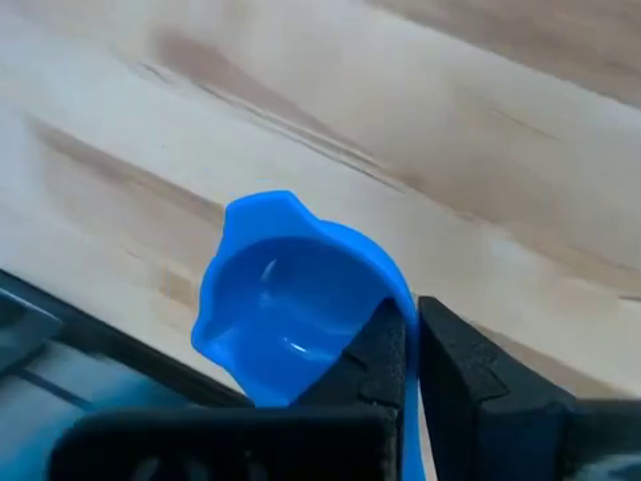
<question>what is distance of the surface at column 243, row 366 to the camera
[millimeters] Return JSON.</question>
<answer>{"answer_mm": 115}</answer>
<question>Range to the blue measuring cup at pixel column 285, row 297? [millimeters] Return JSON.</question>
<answer>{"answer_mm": 120}</answer>
<question>Would the surface at column 266, row 222 be more than 65 millimeters from the camera in this shot? Return JSON.</question>
<answer>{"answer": true}</answer>
<question>the camera and the surface at column 285, row 377 more than 200 millimeters apart? Return JSON.</question>
<answer>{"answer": false}</answer>
<question>I'd like the distance from the camera to the surface at column 303, row 319. [millimeters] Return JSON.</question>
<answer>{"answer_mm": 119}</answer>
<question>Which one is deeper in the image, the surface at column 257, row 421 or the surface at column 593, row 217? Return JSON.</question>
<answer>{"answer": "surface at column 593, row 217"}</answer>
